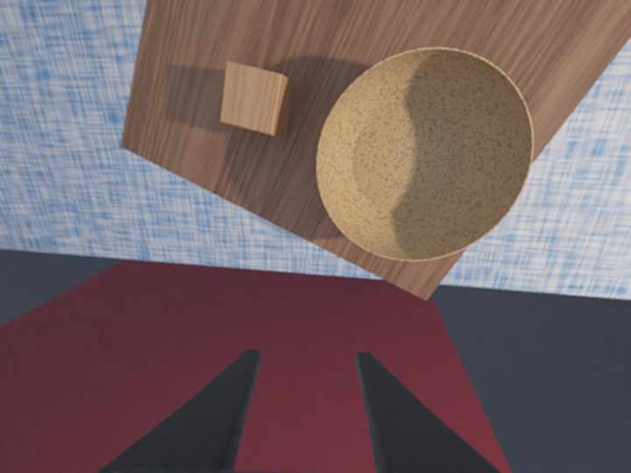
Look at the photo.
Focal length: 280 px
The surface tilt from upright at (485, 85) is 17°.
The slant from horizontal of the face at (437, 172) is 0°.
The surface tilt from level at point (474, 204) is 58°.
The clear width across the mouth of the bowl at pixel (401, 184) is 0.129 m.
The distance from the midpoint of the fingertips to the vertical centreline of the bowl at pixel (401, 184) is 0.084 m.
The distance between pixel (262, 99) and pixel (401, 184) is 0.123 m.
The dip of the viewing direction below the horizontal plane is 68°.
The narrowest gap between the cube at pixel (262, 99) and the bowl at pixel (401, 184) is 0.036 m.
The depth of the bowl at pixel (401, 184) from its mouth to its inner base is 0.045 m.
